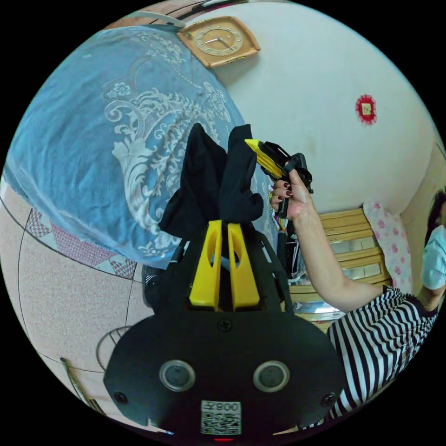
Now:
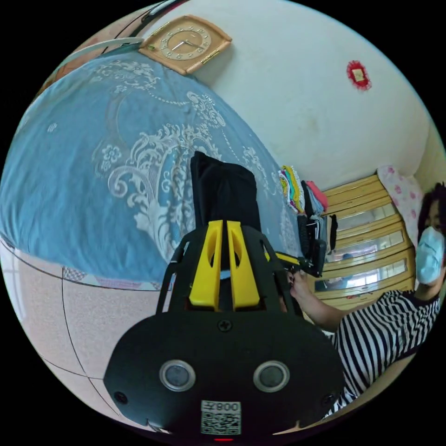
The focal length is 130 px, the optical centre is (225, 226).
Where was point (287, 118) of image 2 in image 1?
[288, 135]
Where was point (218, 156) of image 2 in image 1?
[216, 140]
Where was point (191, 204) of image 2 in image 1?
[178, 162]
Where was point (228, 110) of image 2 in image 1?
[236, 112]
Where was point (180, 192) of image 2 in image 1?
[171, 146]
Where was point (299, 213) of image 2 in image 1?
[281, 231]
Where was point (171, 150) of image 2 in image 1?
[175, 112]
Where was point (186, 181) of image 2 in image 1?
[180, 141]
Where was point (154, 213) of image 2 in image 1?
[136, 151]
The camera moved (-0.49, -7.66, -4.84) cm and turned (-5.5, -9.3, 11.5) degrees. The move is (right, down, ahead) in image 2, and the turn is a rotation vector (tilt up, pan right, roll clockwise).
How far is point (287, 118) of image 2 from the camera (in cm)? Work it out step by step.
In image 1: (288, 135)
Lens distortion: too large to triangulate
Estimated depth ≈ 67.4 cm
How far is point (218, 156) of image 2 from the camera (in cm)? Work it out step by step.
In image 1: (216, 140)
Lens distortion: too large to triangulate
Estimated depth ≈ 39.6 cm
